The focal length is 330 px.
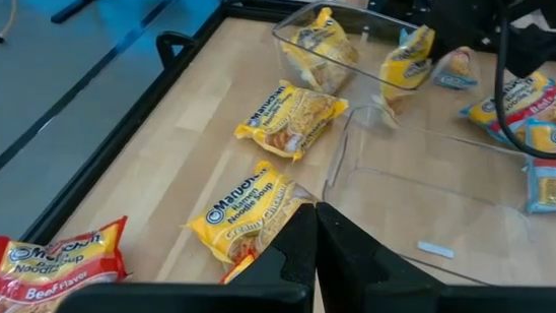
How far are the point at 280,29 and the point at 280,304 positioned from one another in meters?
0.528

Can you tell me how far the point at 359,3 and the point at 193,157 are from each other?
554 millimetres

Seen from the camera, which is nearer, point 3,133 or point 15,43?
point 3,133

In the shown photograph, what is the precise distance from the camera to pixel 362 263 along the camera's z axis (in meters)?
0.065

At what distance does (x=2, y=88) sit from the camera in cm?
207.3

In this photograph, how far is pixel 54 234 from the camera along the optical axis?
0.401 meters

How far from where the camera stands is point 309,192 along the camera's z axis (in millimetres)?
435

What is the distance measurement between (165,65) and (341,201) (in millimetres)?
448

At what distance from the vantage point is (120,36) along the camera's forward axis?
2.460 m

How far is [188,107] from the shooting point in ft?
1.800

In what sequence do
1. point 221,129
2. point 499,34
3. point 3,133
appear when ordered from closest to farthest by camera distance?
point 499,34 → point 221,129 → point 3,133

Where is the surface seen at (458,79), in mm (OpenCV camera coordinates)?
(303, -129, 546)

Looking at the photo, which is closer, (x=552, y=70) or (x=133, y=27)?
(x=552, y=70)

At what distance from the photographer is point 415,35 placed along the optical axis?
42.6cm

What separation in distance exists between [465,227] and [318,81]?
290 mm

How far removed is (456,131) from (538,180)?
5.06 inches

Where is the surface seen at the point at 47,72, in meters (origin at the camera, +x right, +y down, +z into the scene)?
(-1.530, -0.555, 2.179)

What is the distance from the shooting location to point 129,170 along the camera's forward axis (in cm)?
46.5

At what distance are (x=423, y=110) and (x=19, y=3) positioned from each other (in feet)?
11.686

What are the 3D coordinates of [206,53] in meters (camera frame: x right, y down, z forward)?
(-0.141, -0.202, 0.648)

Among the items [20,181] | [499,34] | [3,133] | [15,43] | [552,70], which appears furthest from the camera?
[15,43]

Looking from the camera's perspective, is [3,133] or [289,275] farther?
[3,133]

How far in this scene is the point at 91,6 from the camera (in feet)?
9.062
